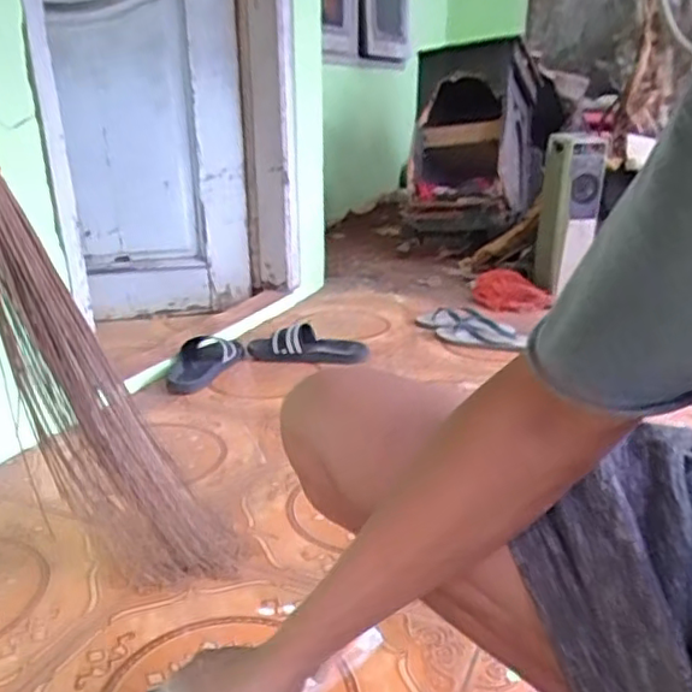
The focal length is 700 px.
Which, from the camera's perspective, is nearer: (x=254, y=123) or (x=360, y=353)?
(x=360, y=353)

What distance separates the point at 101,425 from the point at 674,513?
25.75 inches

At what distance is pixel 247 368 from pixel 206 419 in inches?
9.61

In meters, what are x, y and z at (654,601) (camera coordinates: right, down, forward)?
(0.161, 0.134, 0.360)

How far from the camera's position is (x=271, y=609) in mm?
771

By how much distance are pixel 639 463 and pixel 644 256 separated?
0.210 meters

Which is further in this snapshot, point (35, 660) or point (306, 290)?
point (306, 290)

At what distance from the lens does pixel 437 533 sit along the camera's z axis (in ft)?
1.280

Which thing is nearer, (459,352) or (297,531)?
(297,531)

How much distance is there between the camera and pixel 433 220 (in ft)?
8.863

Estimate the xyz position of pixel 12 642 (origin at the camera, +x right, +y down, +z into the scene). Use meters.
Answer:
(-0.364, 0.323, 0.722)

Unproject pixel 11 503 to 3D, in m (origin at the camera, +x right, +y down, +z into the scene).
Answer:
(-0.493, 0.233, 0.996)

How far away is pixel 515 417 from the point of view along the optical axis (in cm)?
37.5

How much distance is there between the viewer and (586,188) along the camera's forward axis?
1.938 metres

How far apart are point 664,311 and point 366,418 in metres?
0.262

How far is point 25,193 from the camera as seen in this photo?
1.164 m

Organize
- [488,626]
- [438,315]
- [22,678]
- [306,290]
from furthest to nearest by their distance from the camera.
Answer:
[306,290], [438,315], [22,678], [488,626]

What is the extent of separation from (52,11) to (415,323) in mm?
1169

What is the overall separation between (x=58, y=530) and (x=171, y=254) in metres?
1.257

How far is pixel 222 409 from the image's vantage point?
1.327 meters

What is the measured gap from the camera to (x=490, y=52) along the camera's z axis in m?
2.736

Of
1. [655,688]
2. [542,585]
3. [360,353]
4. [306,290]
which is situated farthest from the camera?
[306,290]

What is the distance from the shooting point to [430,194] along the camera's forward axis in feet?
8.810
